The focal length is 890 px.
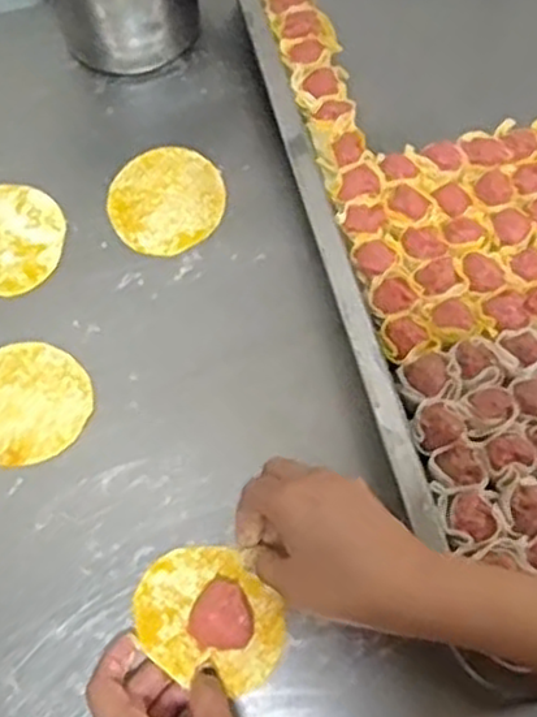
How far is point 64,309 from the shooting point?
0.585m

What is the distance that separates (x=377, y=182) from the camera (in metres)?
0.586

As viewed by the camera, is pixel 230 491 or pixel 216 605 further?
pixel 230 491

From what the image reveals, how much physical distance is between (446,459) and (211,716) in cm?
18.9

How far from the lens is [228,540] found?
0.519 meters

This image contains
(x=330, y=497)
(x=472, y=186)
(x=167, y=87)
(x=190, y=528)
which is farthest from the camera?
(x=167, y=87)

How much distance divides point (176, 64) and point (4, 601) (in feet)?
1.345

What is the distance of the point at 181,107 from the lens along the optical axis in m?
0.659

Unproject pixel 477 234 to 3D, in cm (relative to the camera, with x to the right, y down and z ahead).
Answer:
(13.2, -7.8, 56.9)

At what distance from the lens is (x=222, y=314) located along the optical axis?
582mm

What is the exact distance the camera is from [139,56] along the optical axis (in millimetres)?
669

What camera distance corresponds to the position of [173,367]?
0.566m

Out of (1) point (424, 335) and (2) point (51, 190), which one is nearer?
(1) point (424, 335)

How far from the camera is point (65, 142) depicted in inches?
25.56

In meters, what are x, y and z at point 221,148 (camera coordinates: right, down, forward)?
(-0.034, -0.150, 0.636)

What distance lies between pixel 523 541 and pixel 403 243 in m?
0.198

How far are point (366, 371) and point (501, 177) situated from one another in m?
0.173

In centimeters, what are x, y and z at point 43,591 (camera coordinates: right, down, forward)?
(-13.1, 13.6, 51.0)

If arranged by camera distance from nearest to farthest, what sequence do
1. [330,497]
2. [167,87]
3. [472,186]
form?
[330,497] < [472,186] < [167,87]

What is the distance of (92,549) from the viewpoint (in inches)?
20.41

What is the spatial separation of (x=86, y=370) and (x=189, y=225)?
12.6 centimetres

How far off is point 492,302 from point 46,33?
415mm
